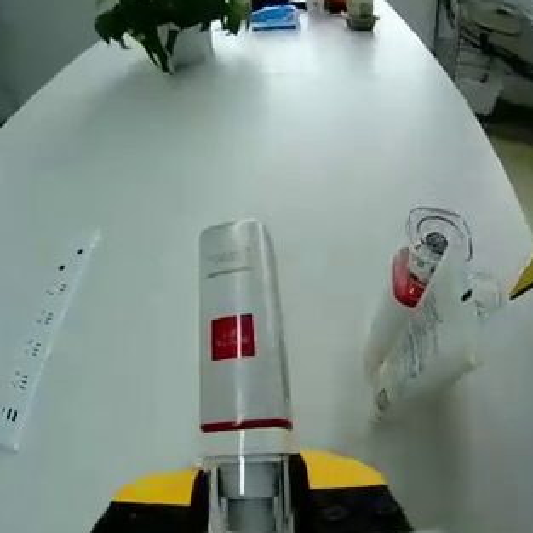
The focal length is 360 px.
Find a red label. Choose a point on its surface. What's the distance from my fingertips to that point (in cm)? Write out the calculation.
Where the fingertips would meet: pixel (217, 430), depth ~ 12.4 cm
Red label: pixel (230, 331), depth ~ 12.3 cm
Forward = object depth - fingertip depth = 12.3 - 12.4 = -0.1 cm
Right of the fingertips ~ 0.5 cm
Down from the fingertips ~ -3.7 cm
Straight-line distance = sqrt(forward**2 + right**2 + down**2) = sqrt((-0.1)**2 + 0.5**2 + (-3.7)**2) = 3.7 cm
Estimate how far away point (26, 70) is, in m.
2.122
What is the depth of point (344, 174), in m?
0.440
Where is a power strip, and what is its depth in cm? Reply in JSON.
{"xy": [16, 402], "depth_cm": 34.7}
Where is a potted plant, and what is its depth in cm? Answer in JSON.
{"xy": [167, 11], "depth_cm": 57.3}
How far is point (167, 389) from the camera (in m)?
0.329
